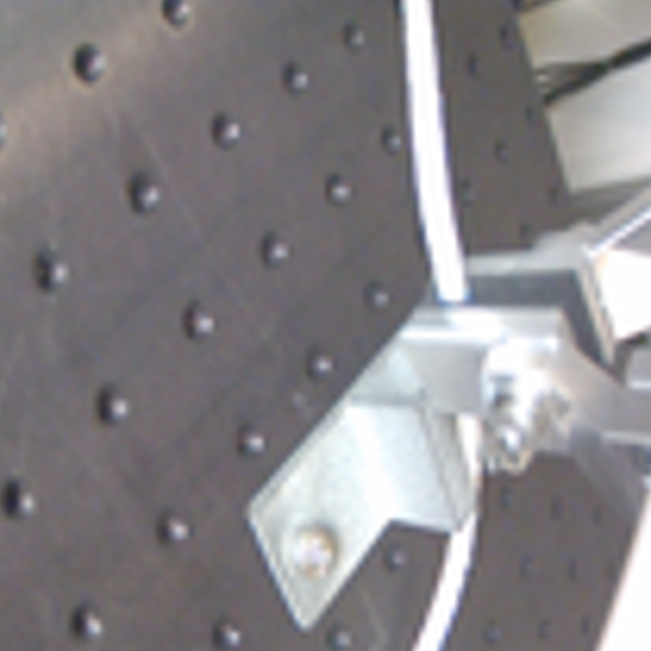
Is the point at (97, 510) nearer to the camera than the point at (278, 15), or the other way round?
Answer:
point at (97, 510)
Is the point at (284, 253) nearer to the camera than the point at (97, 466), or the other way round?
Answer:
point at (97, 466)
Is the point at (234, 466) nearer to the camera than the point at (65, 535), or the other way round?
Answer:
point at (65, 535)
Depth to the point at (410, 453), please. (in centimeters) Just the number.
Answer:
16
Give me the depth of the small angled metal bracket @ (378, 472). (in centimeters) Just the number.
Answer:
17
what's the real distance the point at (410, 453) to the point at (65, 535)
(in centimeters) Just the number.
Answer:
8
So how far is the small angled metal bracket @ (378, 472) from the point at (97, 510)? (in centimeters) Just the number.
Answer:
7
